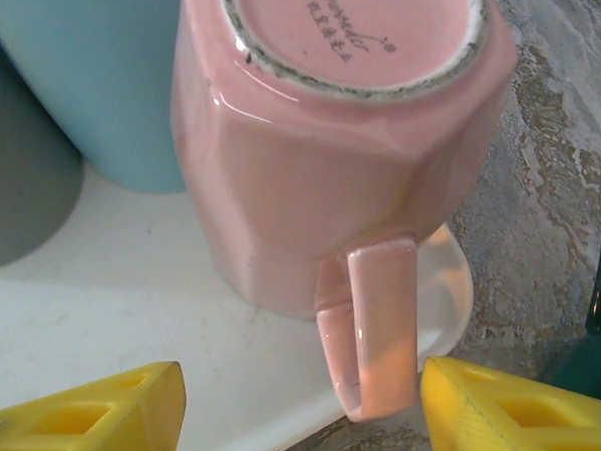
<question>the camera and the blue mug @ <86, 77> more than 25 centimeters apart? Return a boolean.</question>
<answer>false</answer>
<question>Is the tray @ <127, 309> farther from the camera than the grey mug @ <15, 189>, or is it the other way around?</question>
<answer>Farther: the tray</answer>
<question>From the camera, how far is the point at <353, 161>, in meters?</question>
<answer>Roughly 0.061 meters.</answer>
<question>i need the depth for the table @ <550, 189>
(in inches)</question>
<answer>Its depth is about 7.6 inches.</answer>
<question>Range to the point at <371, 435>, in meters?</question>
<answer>It's 0.149 meters away.</answer>
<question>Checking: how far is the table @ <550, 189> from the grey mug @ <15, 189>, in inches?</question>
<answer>Just about 9.0 inches.</answer>
